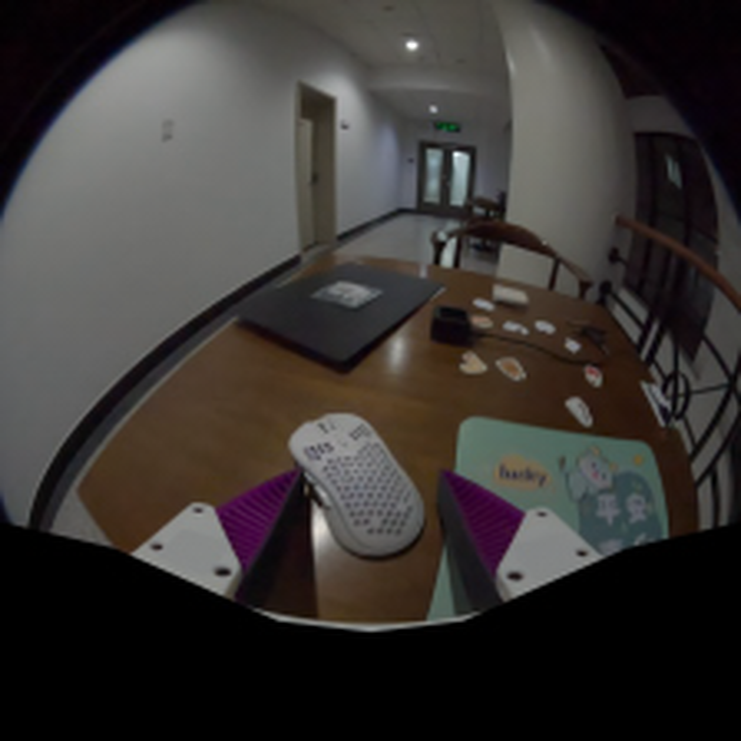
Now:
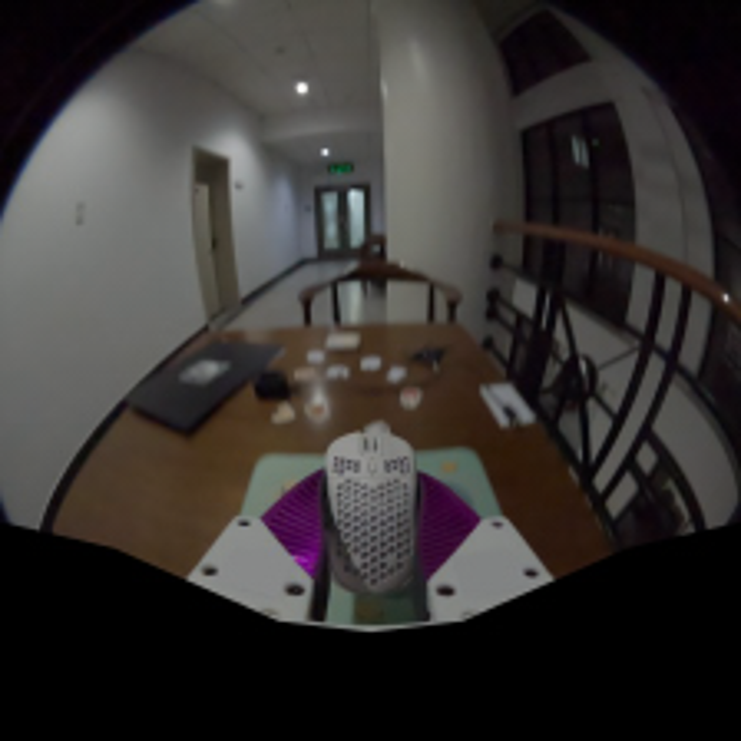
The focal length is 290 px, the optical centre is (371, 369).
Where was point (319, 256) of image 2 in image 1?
[418, 208]
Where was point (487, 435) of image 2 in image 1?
[654, 431]
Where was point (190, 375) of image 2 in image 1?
[329, 295]
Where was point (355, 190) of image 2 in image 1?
[461, 151]
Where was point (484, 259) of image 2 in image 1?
[604, 250]
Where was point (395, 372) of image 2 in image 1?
[571, 343]
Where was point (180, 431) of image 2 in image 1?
[330, 363]
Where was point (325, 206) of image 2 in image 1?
[429, 162]
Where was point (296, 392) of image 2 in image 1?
[477, 340]
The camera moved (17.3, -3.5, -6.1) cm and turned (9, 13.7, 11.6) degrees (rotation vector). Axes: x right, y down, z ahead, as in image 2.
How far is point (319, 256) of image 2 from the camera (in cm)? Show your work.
In image 1: (418, 208)
Lens distortion: too large to triangulate
Estimated depth ≈ 670.2 cm
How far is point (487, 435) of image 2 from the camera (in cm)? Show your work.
In image 1: (654, 431)
Lens distortion: too large to triangulate
Estimated depth ≈ 36.3 cm
